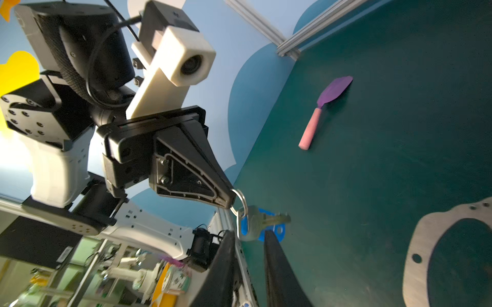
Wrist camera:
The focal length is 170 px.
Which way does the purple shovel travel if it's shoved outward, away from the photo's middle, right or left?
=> right
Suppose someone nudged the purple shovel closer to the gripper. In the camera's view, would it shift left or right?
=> left
